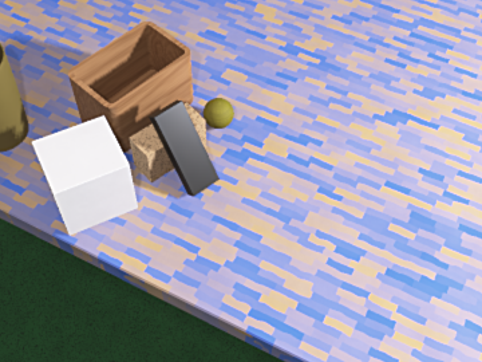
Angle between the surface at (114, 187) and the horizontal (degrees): 90
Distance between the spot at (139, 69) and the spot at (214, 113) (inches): 5.4
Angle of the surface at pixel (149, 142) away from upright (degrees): 90
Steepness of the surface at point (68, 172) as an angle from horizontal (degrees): 0
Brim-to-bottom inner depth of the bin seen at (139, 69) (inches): 3.1
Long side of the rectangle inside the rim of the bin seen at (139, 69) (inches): 4.8
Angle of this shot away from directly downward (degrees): 35
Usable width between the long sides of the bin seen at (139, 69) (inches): 2.9
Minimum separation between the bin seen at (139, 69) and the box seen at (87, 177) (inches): 0.5
